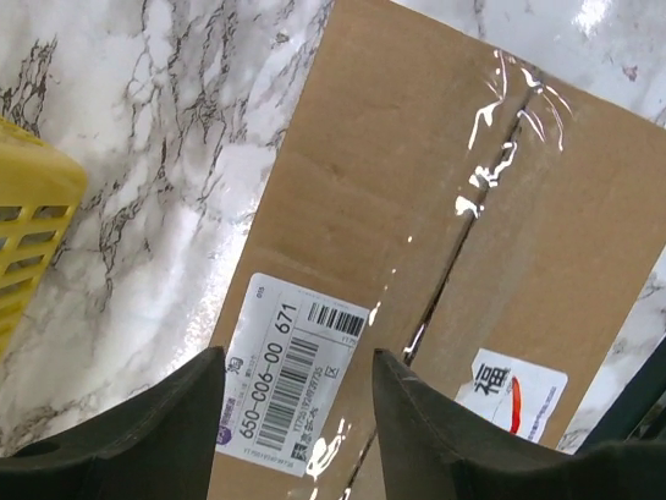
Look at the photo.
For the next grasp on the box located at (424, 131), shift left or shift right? right
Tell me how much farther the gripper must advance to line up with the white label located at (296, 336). 2.4 cm
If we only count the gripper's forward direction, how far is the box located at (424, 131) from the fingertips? 7.0 cm
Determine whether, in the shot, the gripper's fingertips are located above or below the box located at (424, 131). below
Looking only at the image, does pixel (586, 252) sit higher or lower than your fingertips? higher
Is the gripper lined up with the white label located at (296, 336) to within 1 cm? no
